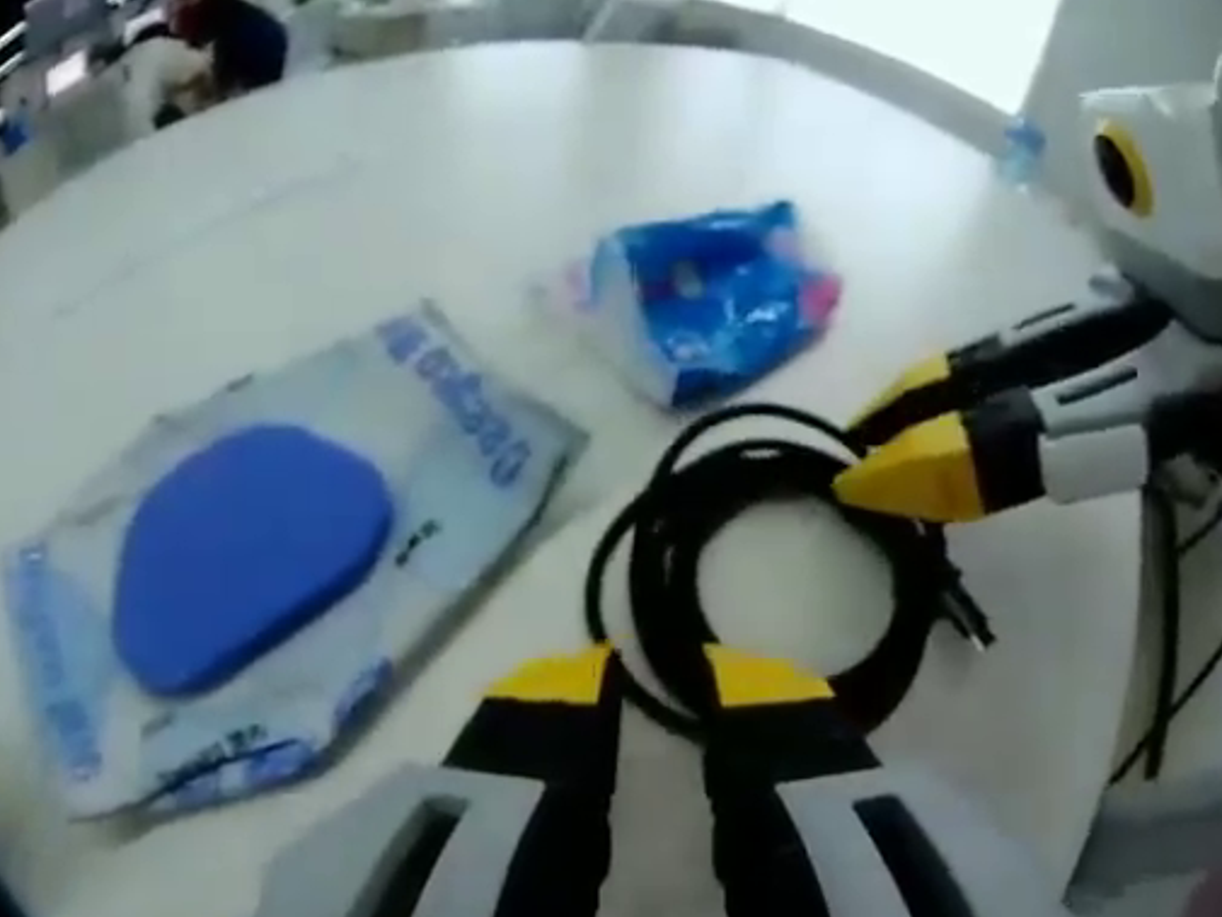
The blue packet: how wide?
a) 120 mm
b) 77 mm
b
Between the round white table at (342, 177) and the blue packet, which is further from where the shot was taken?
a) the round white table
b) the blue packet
a
